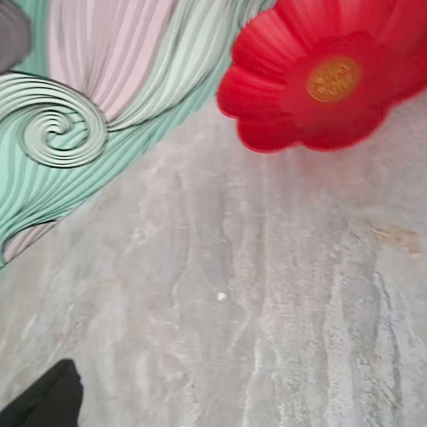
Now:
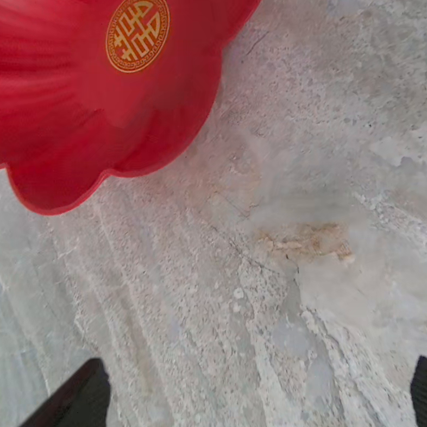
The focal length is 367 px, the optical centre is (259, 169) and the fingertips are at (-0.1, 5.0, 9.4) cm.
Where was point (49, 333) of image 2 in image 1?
[203, 224]
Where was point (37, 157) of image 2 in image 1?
[251, 121]
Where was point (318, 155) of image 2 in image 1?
[419, 190]
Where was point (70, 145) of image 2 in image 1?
[271, 124]
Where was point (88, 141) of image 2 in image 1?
[279, 126]
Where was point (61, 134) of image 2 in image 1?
[266, 116]
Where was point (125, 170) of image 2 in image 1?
[310, 145]
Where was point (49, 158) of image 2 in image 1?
[258, 124]
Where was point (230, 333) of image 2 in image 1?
[322, 267]
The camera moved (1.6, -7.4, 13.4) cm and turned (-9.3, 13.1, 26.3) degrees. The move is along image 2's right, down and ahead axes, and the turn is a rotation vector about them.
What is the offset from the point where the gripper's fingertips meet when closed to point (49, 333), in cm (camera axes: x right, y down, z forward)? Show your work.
Same point in image 1: (203, 224)
Lens distortion: small
Corrected for the turn = (203, 224) rotated by (9.3, -13.1, -26.3) degrees = (136, 207)
Shift in y = 207 - 333 = -126 px
Pixels from centre = 207 - 169 = 38 px
Depth = (focal length * move down - pixels from centre * move ahead) / shift = (367 * (-7.4) - 38 * 13.4) / (-126) = (-2715.8 - 509.2) / (-126) = -3225 / (-126) = 25.6 cm
Right of the camera ≈ -14.8 cm
Down from the camera ≈ 10.8 cm
From the fingertips = (right, down, depth) - fingertips = (-14.8, 10.8, 25.6) - (-0.1, 5.0, 9.4) = (-14.7, 5.8, 16.2) cm
Is that point where the fingertips would close? no
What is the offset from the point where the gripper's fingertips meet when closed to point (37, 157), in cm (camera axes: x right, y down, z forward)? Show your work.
Same point in image 1: (251, 121)
Lens distortion: small
Corrected for the turn = (251, 121) rotated by (9.3, -13.1, -26.3) degrees = (130, 87)
Shift in x = 130 - 37 = 93 px
Pixels from centre = 130 - 259 = -129 px
Depth = (focal length * move right - pixels from centre * move ahead) / shift = (367 * 1.6 - (-129) * 13.4) / 93 = (587.2 - (-1728.6)) / 93 = 2315.8 / 93 = 24.9 cm
Right of the camera ≈ -15.2 cm
Down from the camera ≈ -0.7 cm
From the fingertips = (right, down, depth) - fingertips = (-15.2, -0.7, 24.9) - (-0.1, 5.0, 9.4) = (-15.1, -5.7, 15.5) cm
Is that point where the fingertips would close? no
